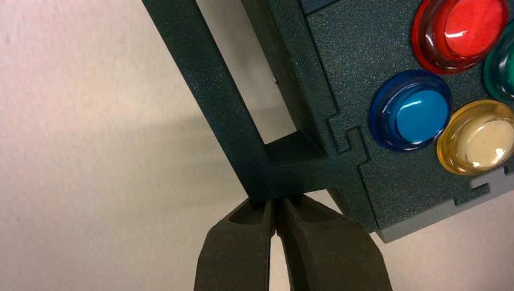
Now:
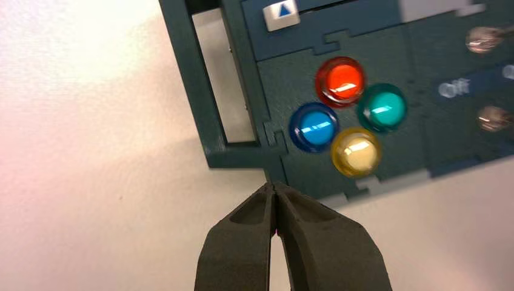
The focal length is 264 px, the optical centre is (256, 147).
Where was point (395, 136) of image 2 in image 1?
out of view
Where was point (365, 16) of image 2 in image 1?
out of view
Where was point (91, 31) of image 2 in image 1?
out of view
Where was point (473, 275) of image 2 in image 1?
[483, 221]
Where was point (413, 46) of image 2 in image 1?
out of view
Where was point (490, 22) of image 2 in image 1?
out of view
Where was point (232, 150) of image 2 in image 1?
moved
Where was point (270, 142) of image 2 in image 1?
moved
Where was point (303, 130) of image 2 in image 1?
moved
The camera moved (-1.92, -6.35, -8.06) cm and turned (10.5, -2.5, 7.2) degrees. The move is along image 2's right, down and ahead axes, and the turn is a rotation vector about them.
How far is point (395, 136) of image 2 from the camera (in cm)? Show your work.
In image 1: out of view, so can't triangulate
Depth by eye ≈ 17.6 cm
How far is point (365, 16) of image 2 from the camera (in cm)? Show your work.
In image 1: out of view, so can't triangulate
Depth by eye ≈ 16.3 cm
